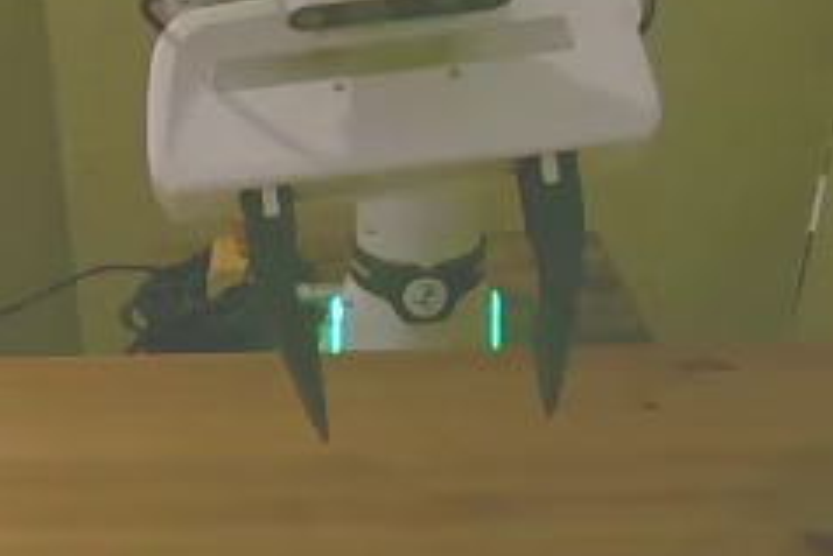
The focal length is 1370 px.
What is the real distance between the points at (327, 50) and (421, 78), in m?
0.040
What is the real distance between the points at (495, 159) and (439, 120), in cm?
3.9
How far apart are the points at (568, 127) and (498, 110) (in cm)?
2.8
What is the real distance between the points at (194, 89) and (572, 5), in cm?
15.2
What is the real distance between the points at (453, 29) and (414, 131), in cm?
4.7
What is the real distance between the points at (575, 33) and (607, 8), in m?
0.016
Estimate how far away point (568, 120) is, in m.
0.530
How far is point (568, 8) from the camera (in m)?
0.539
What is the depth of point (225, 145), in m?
0.536
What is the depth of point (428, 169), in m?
0.559
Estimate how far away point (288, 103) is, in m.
0.538
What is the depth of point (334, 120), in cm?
53.5
